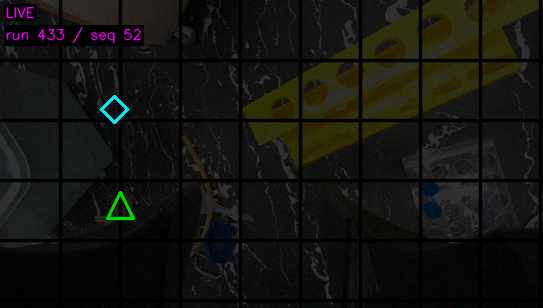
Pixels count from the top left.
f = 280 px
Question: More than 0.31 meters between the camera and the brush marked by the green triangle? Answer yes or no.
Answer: yes

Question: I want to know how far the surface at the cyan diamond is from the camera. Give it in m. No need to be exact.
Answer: approximately 0.43 meters

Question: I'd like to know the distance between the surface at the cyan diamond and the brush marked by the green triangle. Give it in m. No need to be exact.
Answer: approximately 0.15 meters

